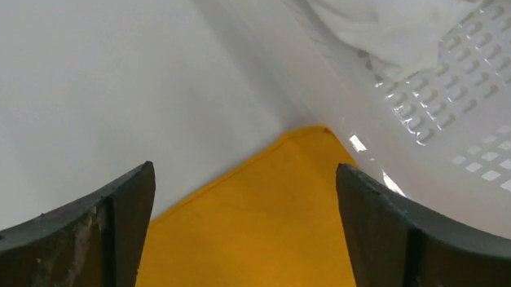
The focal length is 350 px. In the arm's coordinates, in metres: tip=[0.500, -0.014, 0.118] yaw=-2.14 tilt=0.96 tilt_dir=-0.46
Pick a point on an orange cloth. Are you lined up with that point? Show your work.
Orange cloth: pixel (245, 257)
Where the gripper would land, going straight down: (268, 164)
Offset right in the image ≈ -0.016 m
Offset up in the image ≈ -0.065 m
Image right, in the arm's axes = (cos(yaw), sin(yaw)) = (cos(-2.14), sin(-2.14)) = (-0.539, -0.842)
Image up, in the arm's axes = (-sin(yaw), cos(yaw)) = (0.842, -0.539)
Move = offset right × image right + offset up × image up = -0.016 × (-0.539, -0.842) + (-0.065) × (0.842, -0.539) = (-0.046, 0.049) m
New position = tip + move = (0.500, -0.014) + (-0.046, 0.049) = (0.454, 0.035) m
Length of the move = √((-0.046)² + 0.049²) = 0.067 m
Lined up (within 0.02 m)? 0.067 ≥ 0.02, so no
